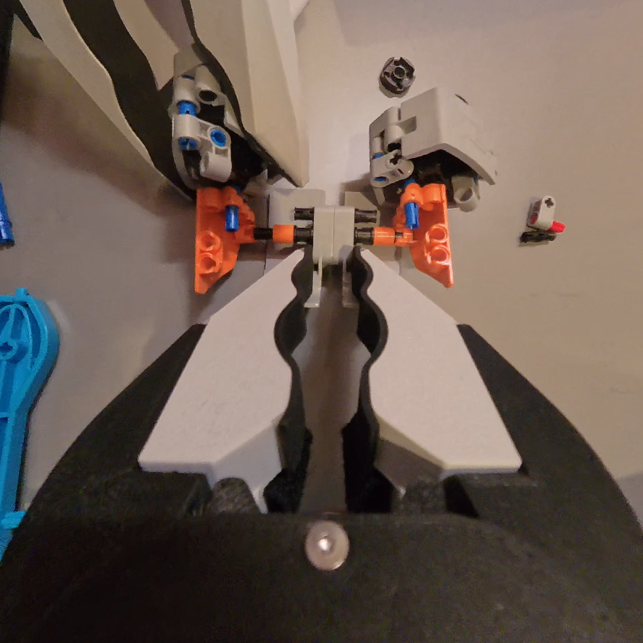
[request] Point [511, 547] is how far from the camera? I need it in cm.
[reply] ~5.2 centimetres
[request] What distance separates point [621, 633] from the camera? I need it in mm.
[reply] ~45 millimetres
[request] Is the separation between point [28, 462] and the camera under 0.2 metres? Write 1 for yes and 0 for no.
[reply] 1
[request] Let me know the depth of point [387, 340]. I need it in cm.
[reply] ~8.9 centimetres
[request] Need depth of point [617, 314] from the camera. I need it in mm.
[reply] ~181 millimetres
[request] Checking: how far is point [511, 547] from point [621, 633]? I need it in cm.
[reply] ~1.2 centimetres
